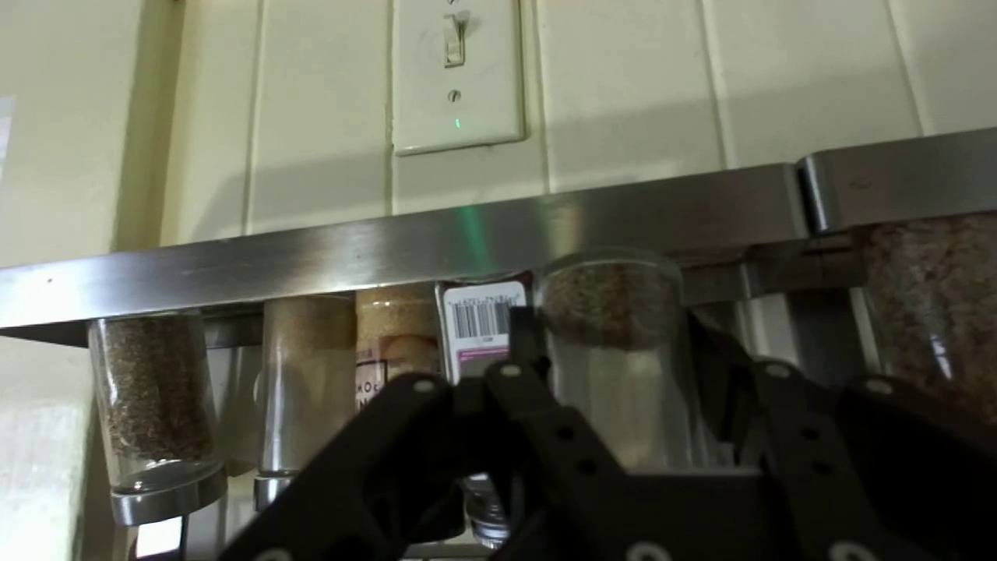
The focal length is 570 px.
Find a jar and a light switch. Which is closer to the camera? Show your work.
Jar: pixel (146, 349), depth ≈ 23.7 cm
Light switch: pixel (458, 65), depth ≈ 30.0 cm
Compare the depths: 23.7 < 30.0
Closer: jar
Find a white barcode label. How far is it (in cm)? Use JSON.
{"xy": [476, 305], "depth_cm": 20.3}
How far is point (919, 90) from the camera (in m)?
0.255
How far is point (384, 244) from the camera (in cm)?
19.4
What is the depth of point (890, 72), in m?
0.259
